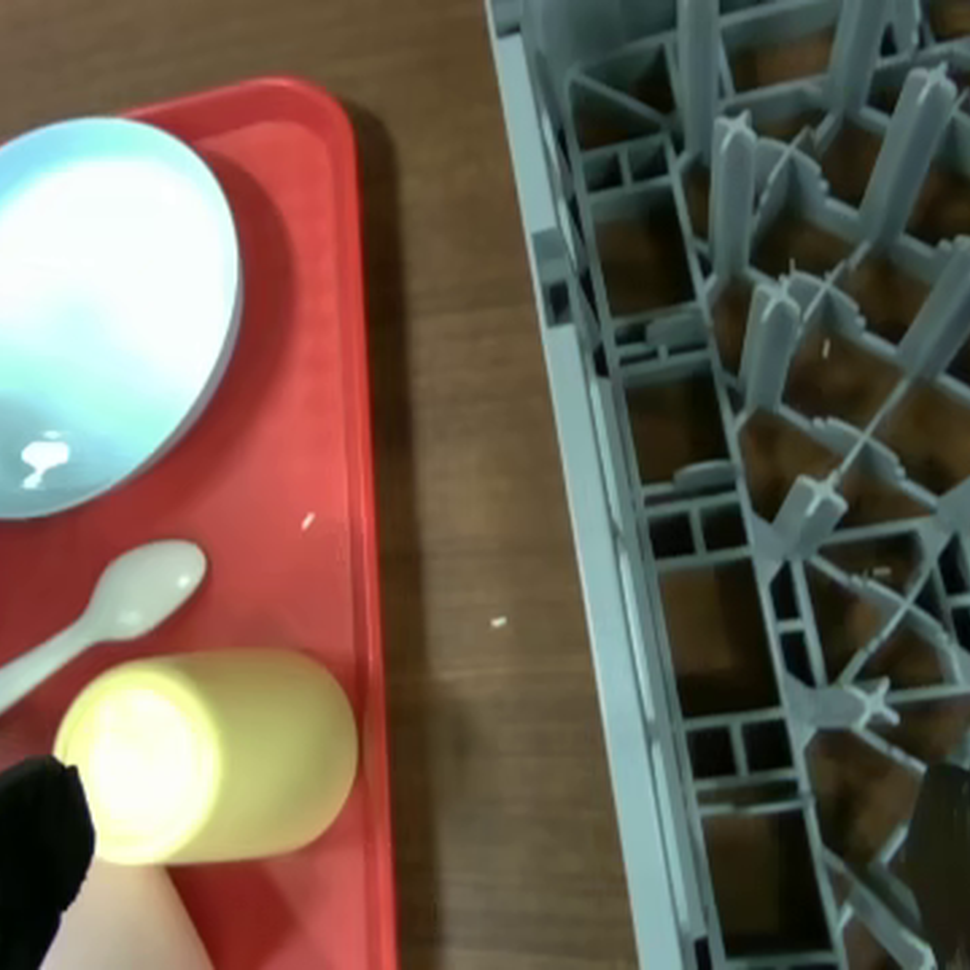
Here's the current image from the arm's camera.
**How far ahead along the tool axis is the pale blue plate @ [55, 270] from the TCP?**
~33.1cm.

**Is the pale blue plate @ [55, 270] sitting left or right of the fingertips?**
Left.

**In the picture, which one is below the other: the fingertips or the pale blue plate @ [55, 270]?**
The fingertips.

